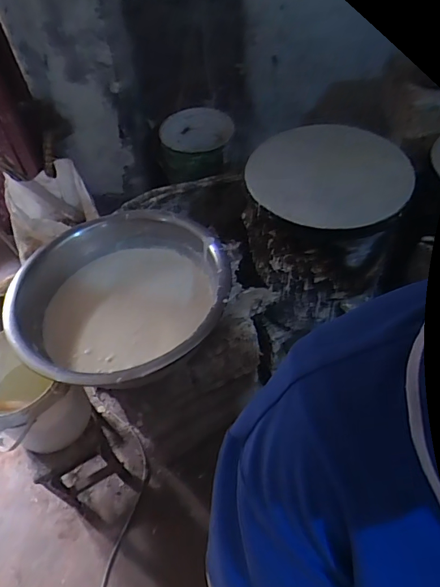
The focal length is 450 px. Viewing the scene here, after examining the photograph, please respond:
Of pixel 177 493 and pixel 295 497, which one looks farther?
pixel 177 493

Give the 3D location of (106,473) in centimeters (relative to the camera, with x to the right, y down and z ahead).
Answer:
(-37.3, 59.2, 147.4)

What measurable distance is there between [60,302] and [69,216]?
26.76 inches

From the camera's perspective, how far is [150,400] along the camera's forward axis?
1.151 m

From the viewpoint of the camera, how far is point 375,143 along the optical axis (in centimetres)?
115.9

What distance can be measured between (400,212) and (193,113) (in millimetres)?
1280

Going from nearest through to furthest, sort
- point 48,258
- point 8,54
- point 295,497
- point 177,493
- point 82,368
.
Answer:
point 295,497 < point 82,368 < point 48,258 < point 177,493 < point 8,54

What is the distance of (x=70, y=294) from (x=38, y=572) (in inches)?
35.32

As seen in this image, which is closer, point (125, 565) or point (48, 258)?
point (48, 258)

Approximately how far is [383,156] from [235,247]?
1.494 feet

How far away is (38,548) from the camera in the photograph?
142.2 centimetres

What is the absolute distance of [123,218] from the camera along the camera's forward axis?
1.208m

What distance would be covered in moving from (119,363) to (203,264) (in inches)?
13.77

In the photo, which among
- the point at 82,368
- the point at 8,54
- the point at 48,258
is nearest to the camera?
the point at 82,368

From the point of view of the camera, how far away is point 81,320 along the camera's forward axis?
1.131 meters

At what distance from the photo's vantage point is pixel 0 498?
1.472 m

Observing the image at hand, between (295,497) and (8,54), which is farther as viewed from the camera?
(8,54)

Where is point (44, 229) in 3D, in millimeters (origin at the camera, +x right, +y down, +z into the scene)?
(-565, -205, 1443)

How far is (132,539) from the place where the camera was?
4.625ft

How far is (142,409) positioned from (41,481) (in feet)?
1.247

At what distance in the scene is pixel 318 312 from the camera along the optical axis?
4.068ft

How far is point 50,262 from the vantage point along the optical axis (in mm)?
1133

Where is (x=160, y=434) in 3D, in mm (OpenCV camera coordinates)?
(-182, 432, 1378)
